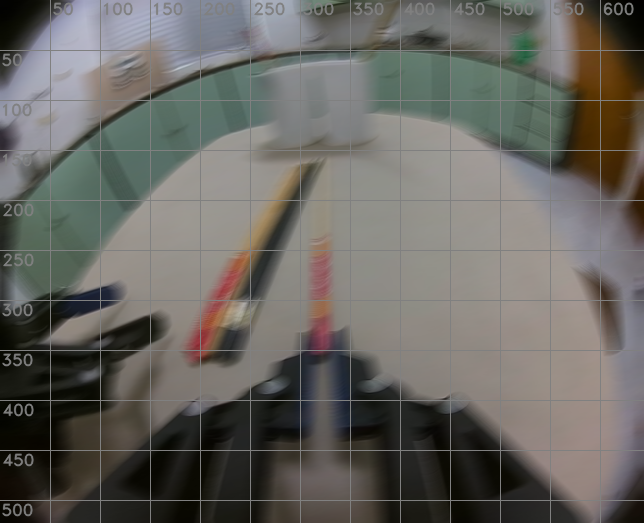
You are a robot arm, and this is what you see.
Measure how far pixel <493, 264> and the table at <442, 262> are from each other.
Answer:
Around 3.8 centimeters
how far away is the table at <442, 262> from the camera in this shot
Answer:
Around 14.2 centimeters
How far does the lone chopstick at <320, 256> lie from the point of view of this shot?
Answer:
Around 15.6 centimeters
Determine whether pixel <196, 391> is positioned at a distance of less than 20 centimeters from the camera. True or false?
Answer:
True
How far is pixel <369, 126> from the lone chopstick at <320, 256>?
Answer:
Around 22.0 centimeters
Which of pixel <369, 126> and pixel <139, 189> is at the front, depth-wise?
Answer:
Pixel <369, 126>
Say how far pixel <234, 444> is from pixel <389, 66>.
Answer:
Around 248.9 centimeters
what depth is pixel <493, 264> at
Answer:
Around 13.4 centimeters
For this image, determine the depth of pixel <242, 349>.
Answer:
Around 12.4 centimeters
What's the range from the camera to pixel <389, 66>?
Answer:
Around 155.1 centimeters
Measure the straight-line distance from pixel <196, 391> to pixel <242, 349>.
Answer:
Around 3.6 centimeters
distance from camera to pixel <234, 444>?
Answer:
Around 4.8 centimeters
